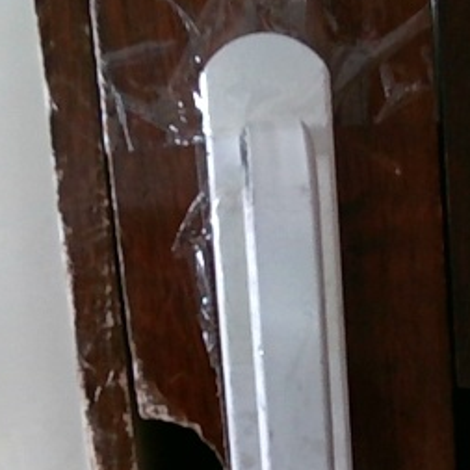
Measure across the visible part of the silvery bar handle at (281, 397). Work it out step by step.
Actual size ≈ 3.0 cm
Edge pixels: (224, 401), (346, 394)
Apparent size = √((346 − 224)² + (401 − 394)²) = 122 px
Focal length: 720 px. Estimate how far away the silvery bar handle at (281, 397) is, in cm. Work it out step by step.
Distance from the camera = focal length × actual size ÷ apparent size = 720 × 3.0 ÷ 122 = 17.7 cm
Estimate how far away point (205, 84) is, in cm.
16.7
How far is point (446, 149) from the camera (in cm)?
18.2
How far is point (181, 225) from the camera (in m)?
0.176
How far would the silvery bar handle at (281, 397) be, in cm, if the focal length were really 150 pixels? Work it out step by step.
Distance from the camera = focal length × actual size ÷ apparent size = 150 × 3.0 ÷ 122 = 3.7 cm
